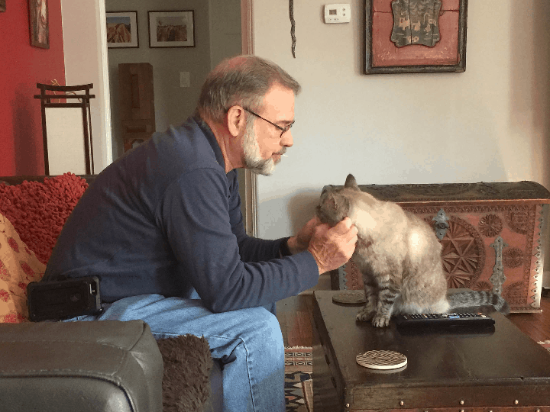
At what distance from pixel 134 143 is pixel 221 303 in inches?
170

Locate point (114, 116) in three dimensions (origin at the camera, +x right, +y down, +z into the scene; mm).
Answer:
(-1688, -947, 5305)

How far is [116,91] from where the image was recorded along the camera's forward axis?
5.27m

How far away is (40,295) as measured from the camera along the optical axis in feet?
3.98

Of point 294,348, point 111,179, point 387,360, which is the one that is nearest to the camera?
point 387,360

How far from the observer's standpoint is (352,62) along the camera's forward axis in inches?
122

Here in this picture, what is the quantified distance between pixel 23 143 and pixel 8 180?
1738 mm

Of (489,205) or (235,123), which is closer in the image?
(235,123)

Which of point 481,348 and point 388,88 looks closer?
point 481,348

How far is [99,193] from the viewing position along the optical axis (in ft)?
4.28

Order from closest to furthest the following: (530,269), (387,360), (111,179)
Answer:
1. (387,360)
2. (111,179)
3. (530,269)

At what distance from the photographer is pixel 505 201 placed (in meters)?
2.71

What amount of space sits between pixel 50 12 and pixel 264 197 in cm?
199

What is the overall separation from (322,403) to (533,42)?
8.92ft

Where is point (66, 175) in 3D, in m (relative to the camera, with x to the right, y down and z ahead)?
(-0.67, -0.10, 1.62)

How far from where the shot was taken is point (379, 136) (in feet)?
10.4

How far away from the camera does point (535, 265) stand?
2.80m

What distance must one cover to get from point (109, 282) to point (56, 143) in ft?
6.87

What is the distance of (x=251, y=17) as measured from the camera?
307 cm

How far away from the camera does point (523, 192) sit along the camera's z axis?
2.74 m

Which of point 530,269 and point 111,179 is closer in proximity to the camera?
point 111,179

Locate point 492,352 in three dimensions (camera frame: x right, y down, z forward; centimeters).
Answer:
(50, 34, 115)

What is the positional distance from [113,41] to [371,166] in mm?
3424
